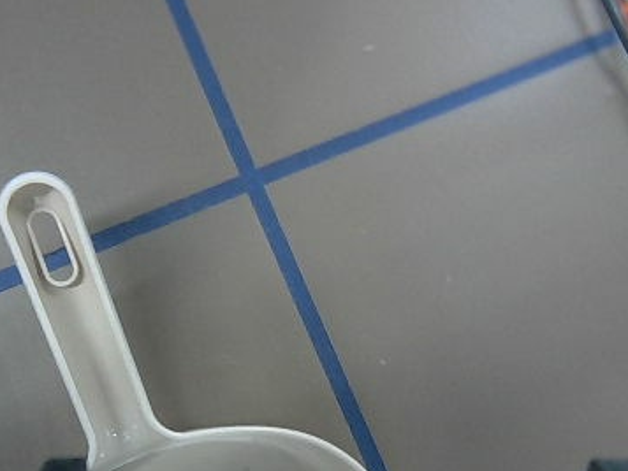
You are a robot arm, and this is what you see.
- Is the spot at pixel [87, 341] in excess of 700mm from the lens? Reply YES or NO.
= NO
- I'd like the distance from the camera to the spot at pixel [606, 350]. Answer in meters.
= 0.489
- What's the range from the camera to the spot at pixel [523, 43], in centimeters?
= 51.2
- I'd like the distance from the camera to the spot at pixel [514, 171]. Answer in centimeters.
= 49.5
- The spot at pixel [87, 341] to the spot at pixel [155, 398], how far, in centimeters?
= 4.7
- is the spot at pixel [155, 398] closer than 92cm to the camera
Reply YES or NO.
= YES
